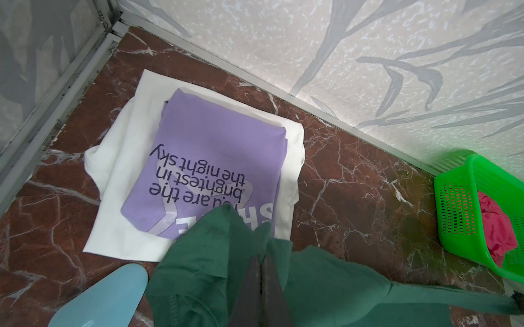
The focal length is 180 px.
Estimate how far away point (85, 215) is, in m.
0.240
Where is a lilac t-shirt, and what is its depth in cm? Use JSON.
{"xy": [217, 154], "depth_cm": 27.6}
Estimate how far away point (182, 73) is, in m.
0.339
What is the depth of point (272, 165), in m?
0.295
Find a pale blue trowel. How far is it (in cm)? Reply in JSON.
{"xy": [104, 305], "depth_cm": 21.1}
